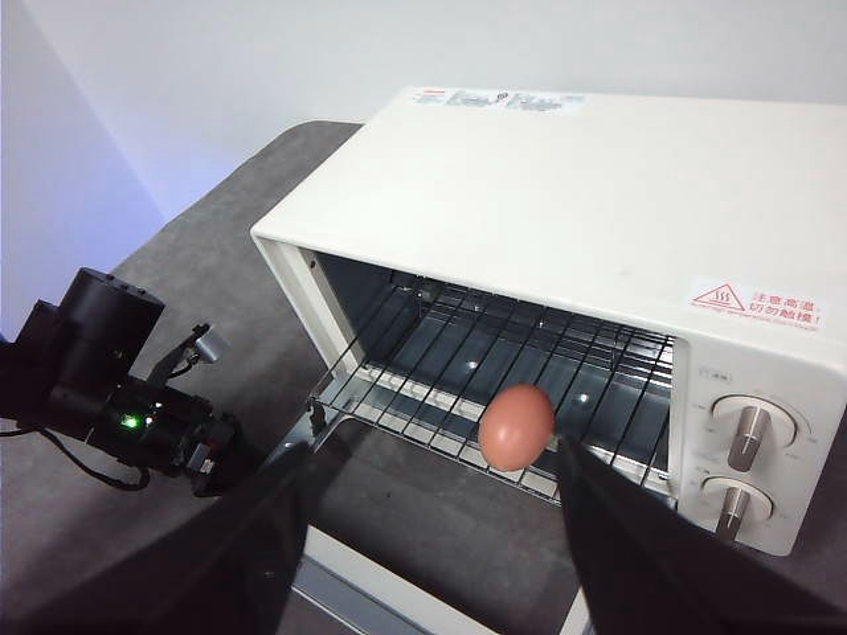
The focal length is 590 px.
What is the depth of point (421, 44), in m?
0.741
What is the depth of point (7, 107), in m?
1.102
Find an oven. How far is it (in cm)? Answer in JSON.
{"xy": [630, 257], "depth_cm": 30.7}
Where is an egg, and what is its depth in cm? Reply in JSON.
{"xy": [516, 426], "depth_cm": 36.9}
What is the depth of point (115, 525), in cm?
51.2
